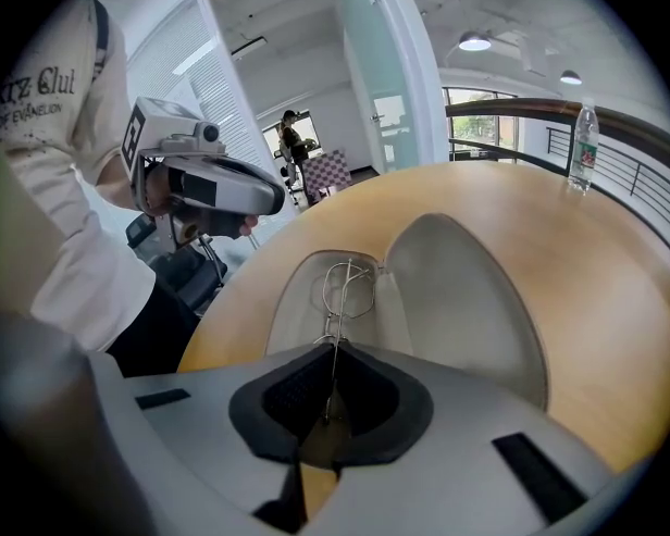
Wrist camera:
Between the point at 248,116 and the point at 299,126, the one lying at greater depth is the point at 299,126.
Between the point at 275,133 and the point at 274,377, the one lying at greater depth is the point at 275,133.
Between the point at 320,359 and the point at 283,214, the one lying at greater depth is the point at 283,214.
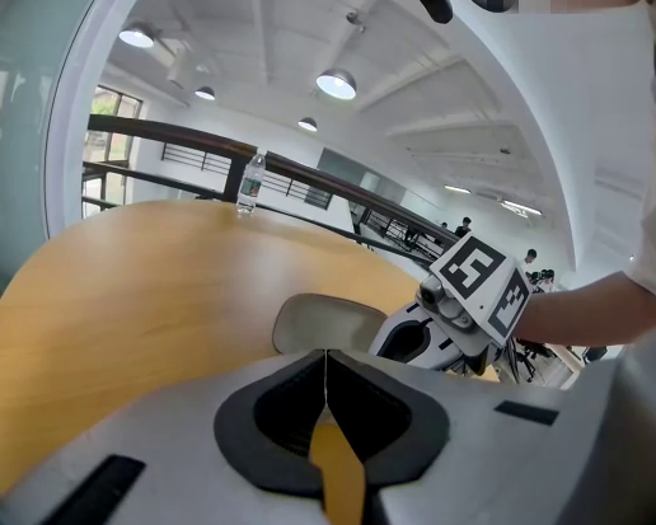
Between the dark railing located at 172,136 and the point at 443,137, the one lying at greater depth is the point at 443,137.
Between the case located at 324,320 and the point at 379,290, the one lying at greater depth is the point at 379,290.
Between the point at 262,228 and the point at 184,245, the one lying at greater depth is the point at 262,228.
